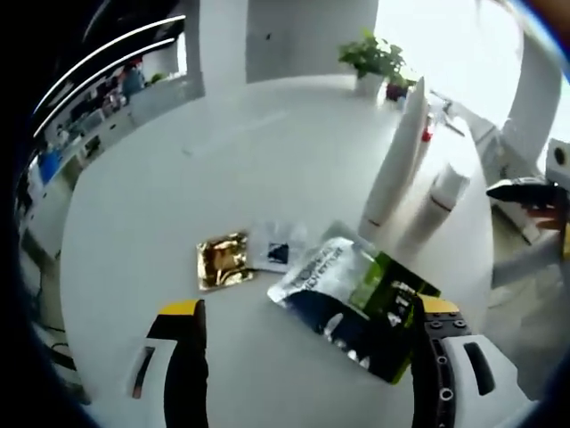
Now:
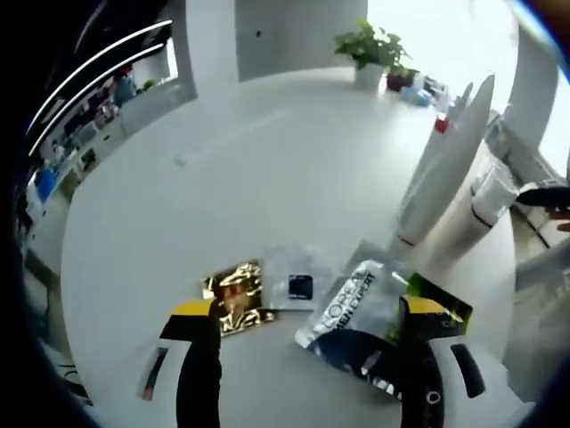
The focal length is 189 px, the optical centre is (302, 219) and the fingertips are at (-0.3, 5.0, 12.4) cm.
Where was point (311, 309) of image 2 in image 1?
[285, 272]
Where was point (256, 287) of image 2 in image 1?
[241, 251]
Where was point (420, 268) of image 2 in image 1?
[387, 249]
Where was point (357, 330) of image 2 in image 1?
[322, 292]
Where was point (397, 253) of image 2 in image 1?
[365, 233]
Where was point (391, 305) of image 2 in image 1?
[356, 275]
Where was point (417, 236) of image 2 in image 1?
[380, 218]
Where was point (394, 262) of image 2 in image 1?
[361, 240]
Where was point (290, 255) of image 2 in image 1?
[273, 228]
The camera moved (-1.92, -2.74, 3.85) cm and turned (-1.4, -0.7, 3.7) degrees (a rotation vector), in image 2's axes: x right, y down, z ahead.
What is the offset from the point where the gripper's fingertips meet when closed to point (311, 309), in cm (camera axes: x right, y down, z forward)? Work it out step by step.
Same point in image 1: (285, 272)
Lens distortion: too large to triangulate
Depth by eye ~ 14.8 cm
Right of the camera ~ 0.8 cm
Down from the camera ~ 7.7 cm
From the fingertips = (right, down, depth) - fingertips = (0.8, 7.7, 14.8) - (-0.3, 5.0, 12.4) = (1.1, 2.7, 2.4) cm
Between the fingers? no
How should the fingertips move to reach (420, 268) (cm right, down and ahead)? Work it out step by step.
Same point in image 1: (387, 249)
Lens distortion: too large to triangulate
Depth by eye ~ 16.6 cm
Right of the camera ~ 12.5 cm
Down from the camera ~ 5.2 cm
From the fingertips = (right, down, depth) - fingertips = (12.5, 5.2, 16.6) - (-0.3, 5.0, 12.4) = (12.8, 0.2, 4.2) cm
Between the fingers? no
